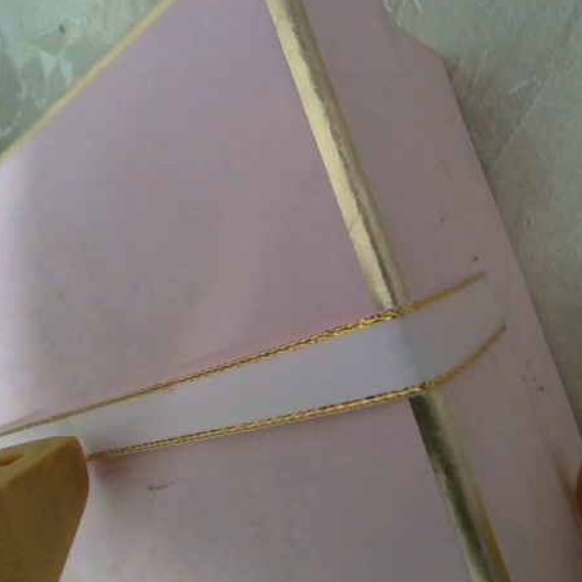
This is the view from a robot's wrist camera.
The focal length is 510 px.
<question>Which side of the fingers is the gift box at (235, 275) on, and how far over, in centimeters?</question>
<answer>left by 1.4 centimeters</answer>
